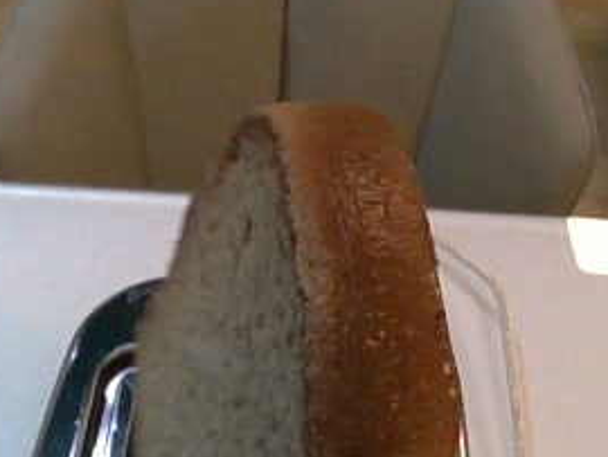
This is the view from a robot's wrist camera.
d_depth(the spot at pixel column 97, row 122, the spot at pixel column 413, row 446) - 649 millimetres
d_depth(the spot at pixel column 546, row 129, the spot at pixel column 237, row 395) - 603 millimetres
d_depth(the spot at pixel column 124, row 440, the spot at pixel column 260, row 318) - 194 millimetres
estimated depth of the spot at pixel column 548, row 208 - 746 millimetres
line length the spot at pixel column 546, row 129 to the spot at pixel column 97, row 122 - 360 millimetres
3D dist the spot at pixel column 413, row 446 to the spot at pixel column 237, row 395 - 41 millimetres
